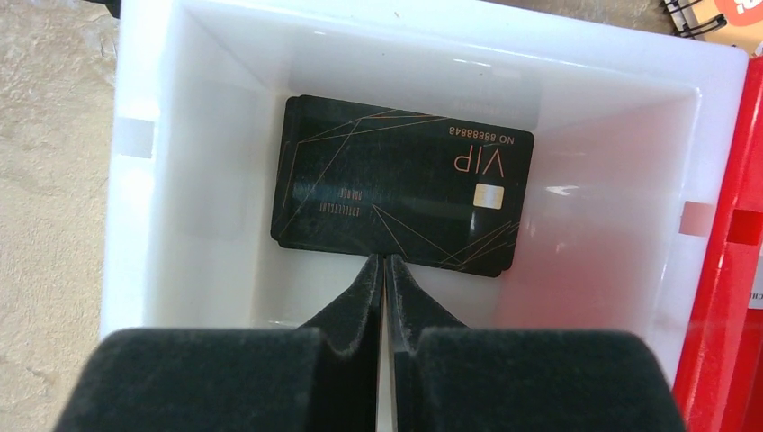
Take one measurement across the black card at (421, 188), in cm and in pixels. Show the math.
Actual size ≈ 9.2 cm
Edges: (278, 169), (522, 203)
Apparent size = √((522 - 278)² + (203 - 169)²) = 246 px
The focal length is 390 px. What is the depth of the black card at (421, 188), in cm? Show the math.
Depth = focal length × actual size / apparent size = 390 × 9.2 / 246 = 14.6 cm
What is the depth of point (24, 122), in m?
0.140
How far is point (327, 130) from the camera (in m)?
0.142
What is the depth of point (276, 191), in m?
0.144
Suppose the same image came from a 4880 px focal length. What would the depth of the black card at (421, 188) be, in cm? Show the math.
Depth = focal length × actual size / apparent size = 4880 × 9.2 / 246 = 182.5 cm
